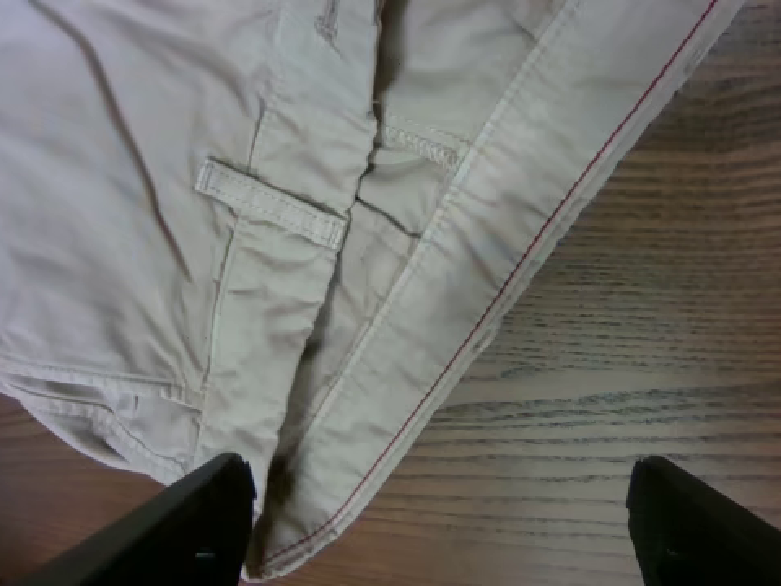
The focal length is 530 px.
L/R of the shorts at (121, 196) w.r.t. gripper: Left
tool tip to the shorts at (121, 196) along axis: 5.7 in
